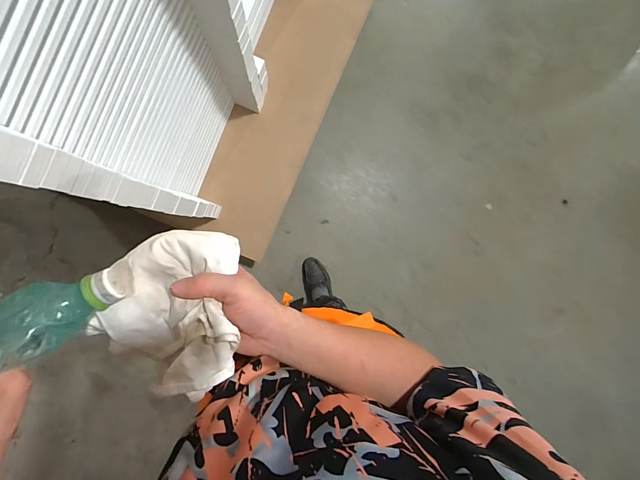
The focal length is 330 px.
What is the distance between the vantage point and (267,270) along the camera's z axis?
52.62 inches

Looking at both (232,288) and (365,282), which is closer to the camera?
(232,288)

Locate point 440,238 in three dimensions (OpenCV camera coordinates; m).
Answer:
(0.529, -0.006, 1.464)

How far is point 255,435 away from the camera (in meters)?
0.306

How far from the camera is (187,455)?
0.315 m

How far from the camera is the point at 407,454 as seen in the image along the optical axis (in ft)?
0.851

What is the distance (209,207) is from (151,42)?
530 millimetres

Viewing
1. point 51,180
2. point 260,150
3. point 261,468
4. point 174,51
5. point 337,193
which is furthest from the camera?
point 337,193

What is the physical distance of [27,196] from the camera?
1.203 meters

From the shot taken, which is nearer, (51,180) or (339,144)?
(51,180)

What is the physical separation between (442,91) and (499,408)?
54.92 inches

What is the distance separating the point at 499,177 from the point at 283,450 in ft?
4.598

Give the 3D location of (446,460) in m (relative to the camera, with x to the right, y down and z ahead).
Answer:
(0.099, 0.172, 0.261)

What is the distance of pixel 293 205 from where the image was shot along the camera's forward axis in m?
1.337

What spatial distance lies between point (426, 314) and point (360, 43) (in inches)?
47.63

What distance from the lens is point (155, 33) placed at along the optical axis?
2.017 ft

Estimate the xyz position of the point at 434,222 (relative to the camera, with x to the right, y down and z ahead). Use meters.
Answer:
(0.508, -0.076, 1.482)

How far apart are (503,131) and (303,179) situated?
2.712 ft

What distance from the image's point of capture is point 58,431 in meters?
1.244

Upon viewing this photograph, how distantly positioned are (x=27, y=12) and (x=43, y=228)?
3.801 ft

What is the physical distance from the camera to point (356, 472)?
0.246m

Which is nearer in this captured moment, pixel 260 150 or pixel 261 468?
pixel 261 468

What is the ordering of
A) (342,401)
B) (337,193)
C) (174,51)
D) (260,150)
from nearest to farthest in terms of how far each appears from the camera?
(342,401) < (174,51) < (260,150) < (337,193)
